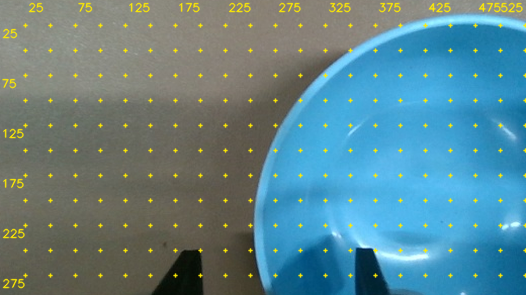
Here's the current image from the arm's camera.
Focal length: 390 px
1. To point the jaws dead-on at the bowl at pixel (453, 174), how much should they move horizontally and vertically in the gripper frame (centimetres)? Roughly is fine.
The move is 8 cm to the right and 4 cm up.
